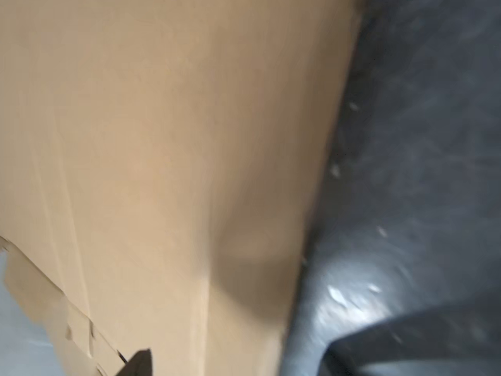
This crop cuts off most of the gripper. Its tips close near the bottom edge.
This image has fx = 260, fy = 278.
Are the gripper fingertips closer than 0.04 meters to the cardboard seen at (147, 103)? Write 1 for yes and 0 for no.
0

